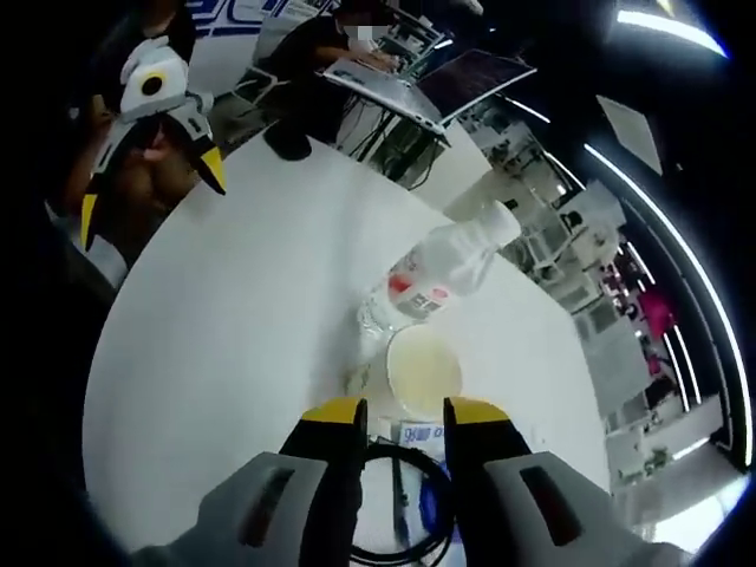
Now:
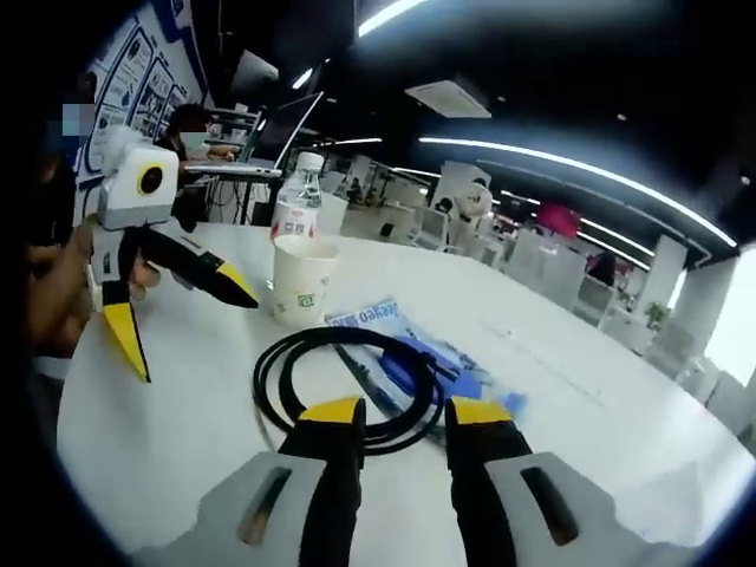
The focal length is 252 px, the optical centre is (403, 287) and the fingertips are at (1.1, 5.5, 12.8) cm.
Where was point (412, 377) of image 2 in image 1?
[437, 516]
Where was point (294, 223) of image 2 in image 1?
[429, 300]
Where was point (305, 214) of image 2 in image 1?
[449, 297]
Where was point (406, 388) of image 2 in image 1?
[427, 524]
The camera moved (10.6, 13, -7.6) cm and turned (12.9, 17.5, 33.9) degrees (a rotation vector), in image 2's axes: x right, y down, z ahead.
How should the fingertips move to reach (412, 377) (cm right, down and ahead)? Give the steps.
Match in image 1: (437, 516)
Lens distortion: too large to triangulate
Depth: about 21.1 cm
Right of the camera: about 0.8 cm
Down from the camera: about 7.9 cm
From the fingertips = (right, down, depth) - fingertips = (0.8, 7.9, 21.1) - (1.1, 5.5, 12.8) = (-0.3, 2.4, 8.3) cm
Would closing now pinch that exact spot? no
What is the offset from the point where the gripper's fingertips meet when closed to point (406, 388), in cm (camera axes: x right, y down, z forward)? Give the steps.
Match in image 1: (427, 524)
Lens distortion: too large to triangulate
Depth: about 20.2 cm
Right of the camera: about 0.3 cm
Down from the camera: about 8.5 cm
From the fingertips = (right, down, depth) - fingertips = (0.3, 8.5, 20.2) - (1.1, 5.5, 12.8) = (-0.8, 3.0, 7.4) cm
Would closing now pinch that exact spot? no
